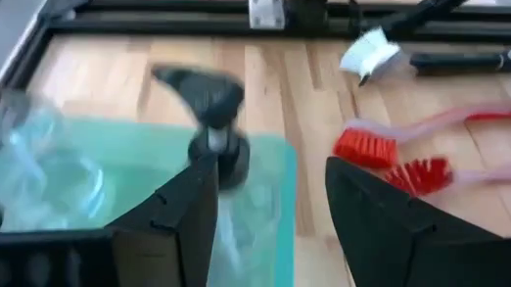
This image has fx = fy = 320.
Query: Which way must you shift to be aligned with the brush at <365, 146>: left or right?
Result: right
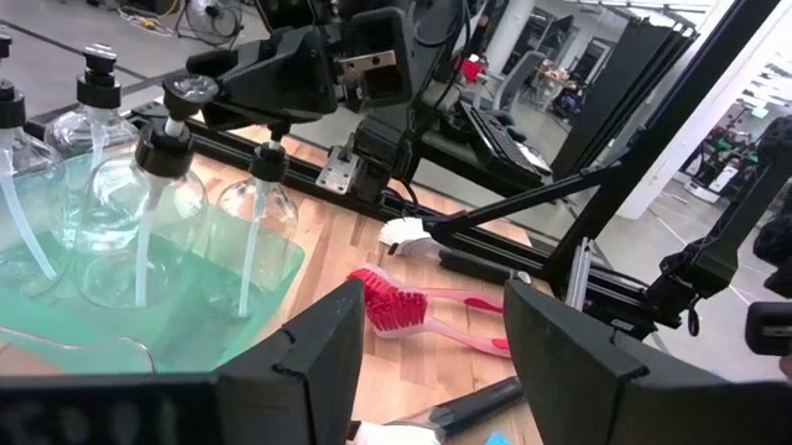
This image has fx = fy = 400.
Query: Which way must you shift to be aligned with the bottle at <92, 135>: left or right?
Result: left
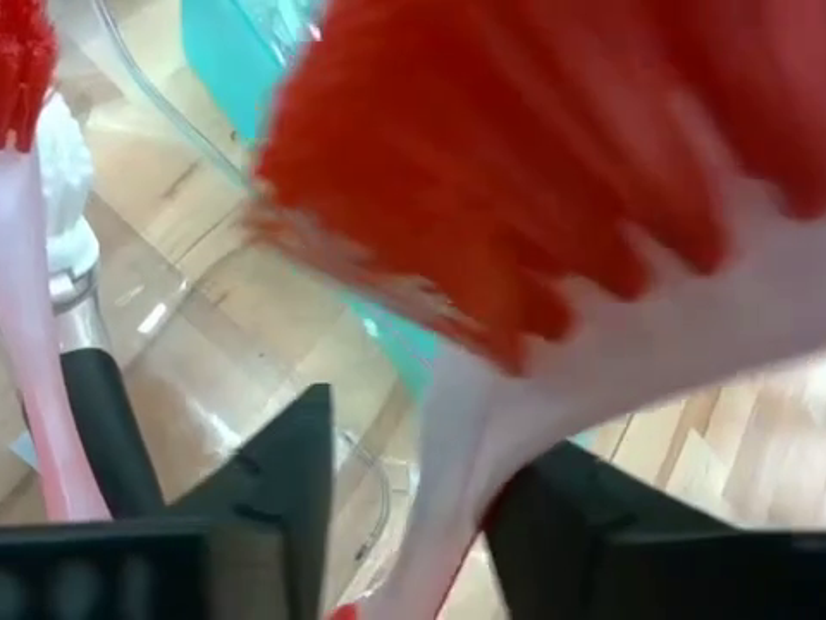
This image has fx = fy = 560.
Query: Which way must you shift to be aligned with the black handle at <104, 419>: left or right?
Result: left
